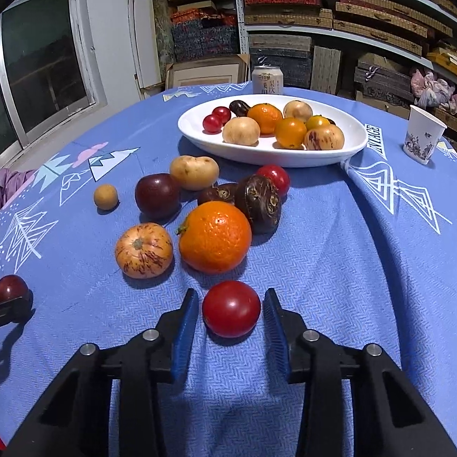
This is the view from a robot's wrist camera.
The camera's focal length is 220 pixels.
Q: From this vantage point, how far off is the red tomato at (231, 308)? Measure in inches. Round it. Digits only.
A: 4
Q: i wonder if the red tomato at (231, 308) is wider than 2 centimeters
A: yes
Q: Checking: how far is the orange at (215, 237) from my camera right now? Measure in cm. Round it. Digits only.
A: 12
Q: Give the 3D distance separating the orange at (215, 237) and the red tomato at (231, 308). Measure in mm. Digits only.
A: 40
